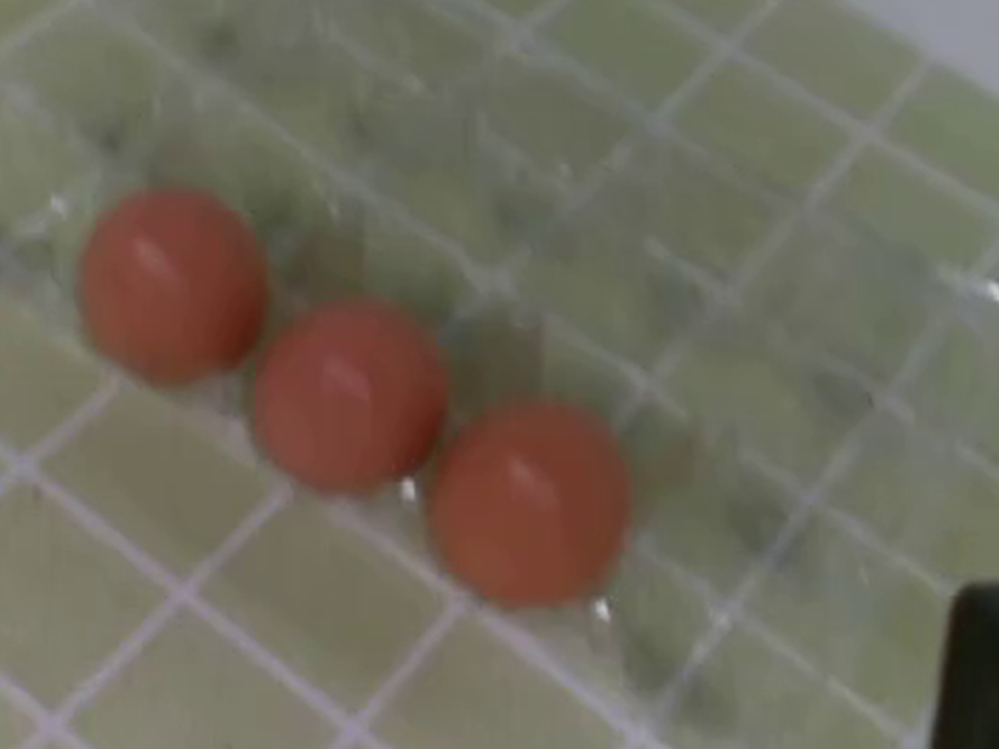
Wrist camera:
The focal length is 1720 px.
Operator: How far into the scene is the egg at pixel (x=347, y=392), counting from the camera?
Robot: It's roughly 36.0 cm from the lens.
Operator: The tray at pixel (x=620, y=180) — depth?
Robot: Somewhere near 47.6 cm.
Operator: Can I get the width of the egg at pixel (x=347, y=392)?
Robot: Something like 4.3 cm.
